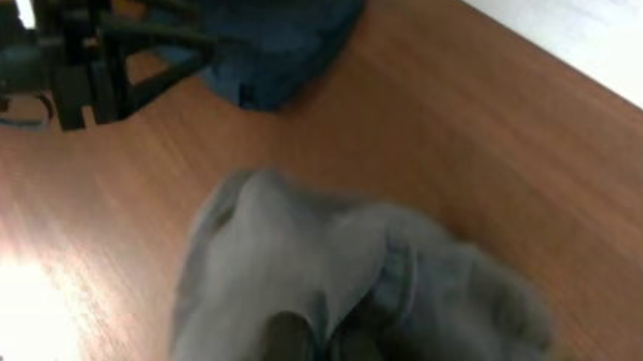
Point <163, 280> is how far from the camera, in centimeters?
56.6
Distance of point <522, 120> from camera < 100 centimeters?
yes
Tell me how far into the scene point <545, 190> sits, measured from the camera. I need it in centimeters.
51.0
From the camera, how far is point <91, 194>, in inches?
25.2
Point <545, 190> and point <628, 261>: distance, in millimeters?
100
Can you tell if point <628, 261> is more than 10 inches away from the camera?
yes
